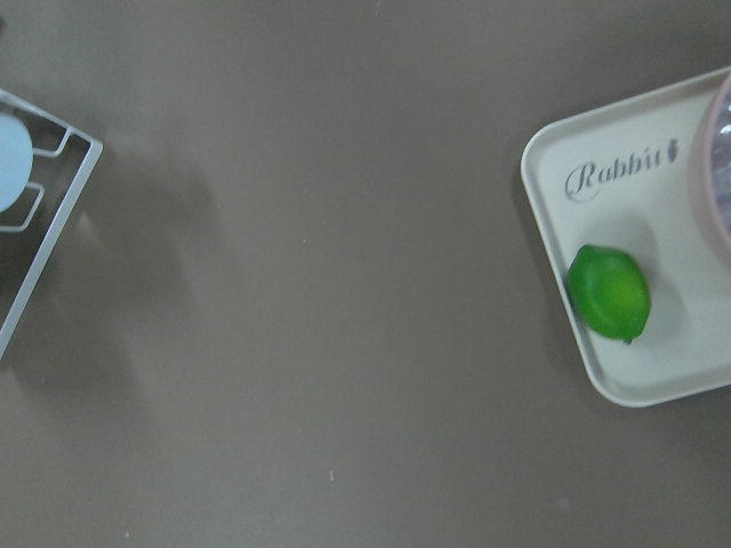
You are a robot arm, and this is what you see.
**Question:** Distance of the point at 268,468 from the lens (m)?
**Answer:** 0.437 m.

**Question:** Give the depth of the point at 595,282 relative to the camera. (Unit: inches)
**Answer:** 13.9 in.

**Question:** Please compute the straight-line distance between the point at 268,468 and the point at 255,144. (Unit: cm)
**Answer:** 26.7 cm.

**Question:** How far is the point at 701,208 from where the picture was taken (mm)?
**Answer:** 324 mm.

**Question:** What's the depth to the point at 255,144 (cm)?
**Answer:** 43.6 cm.

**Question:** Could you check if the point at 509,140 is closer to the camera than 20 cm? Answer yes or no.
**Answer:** No.

